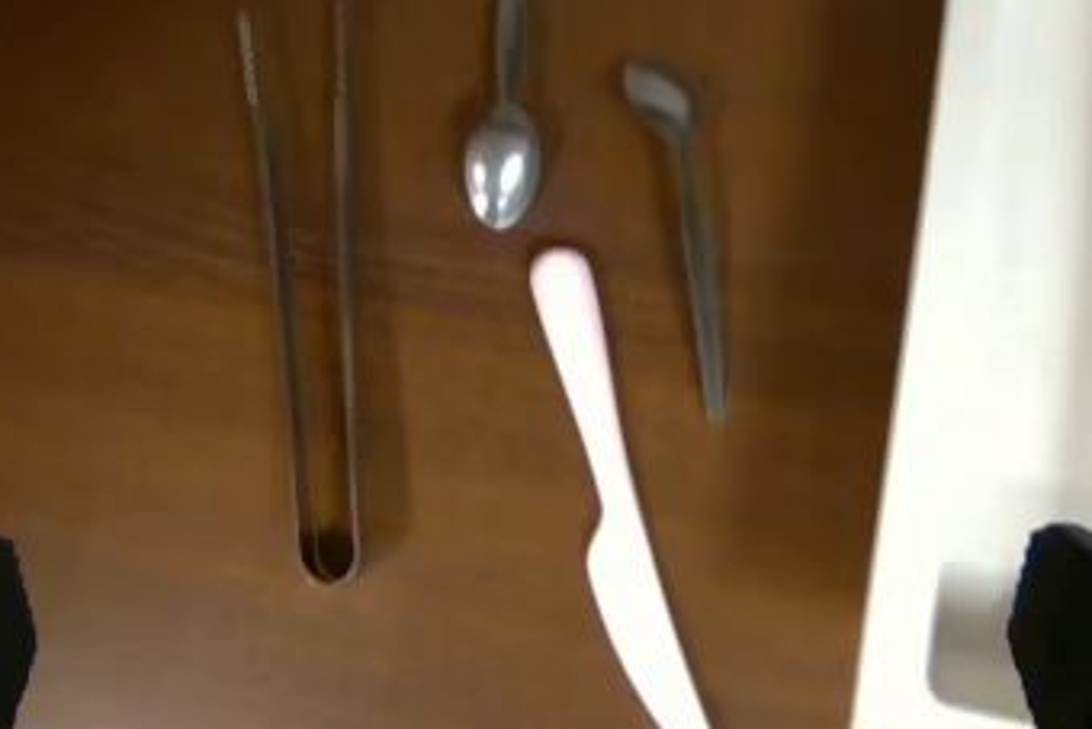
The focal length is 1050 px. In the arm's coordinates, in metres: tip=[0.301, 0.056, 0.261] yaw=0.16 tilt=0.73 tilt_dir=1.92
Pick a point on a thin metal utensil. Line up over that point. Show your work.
Thin metal utensil: pixel (329, 547)
Where the gripper would land: (653, 522)
Offset right in the picture ≈ -0.113 m
Offset up in the picture ≈ -0.011 m
Picture right, in the arm's axes = (cos(yaw), sin(yaw)) = (cos(0.16), sin(0.16)) = (0.987, 0.159)
Picture up, in the arm's axes = (-sin(yaw), cos(yaw)) = (-0.159, 0.987)
Move = offset right · picture right + offset up · picture up = -0.113 · (0.987, 0.159) + (-0.011) · (-0.159, 0.987) = (-0.110, -0.029) m
New position = tip + move = (0.301, 0.056) + (-0.110, -0.029) = (0.191, 0.027) m
Distance to move = √((-0.110)² + (-0.029)²) = 0.114 m
Lined up before the move (within 0.02 m)? 0.114 ≥ 0.02, so no
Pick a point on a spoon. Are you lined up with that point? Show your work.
Spoon: pixel (502, 155)
Where the gripper would land: (653, 522)
Offset right in the picture ≈ -0.051 m
Offset up in the picture ≈ 0.127 m
Picture right, in the arm's axes = (cos(yaw), sin(yaw)) = (cos(0.16), sin(0.16)) = (0.987, 0.159)
Picture up, in the arm's axes = (-sin(yaw), cos(yaw)) = (-0.159, 0.987)
Move = offset right · picture right + offset up · picture up = -0.051 · (0.987, 0.159) + 0.127 · (-0.159, 0.987) = (-0.071, 0.117) m
New position = tip + move = (0.301, 0.056) + (-0.071, 0.117) = (0.230, 0.173) m
Distance to move = √((-0.071)² + 0.117²) = 0.137 m
Lined up (within 0.02 m)? 0.137 ≥ 0.02, so no
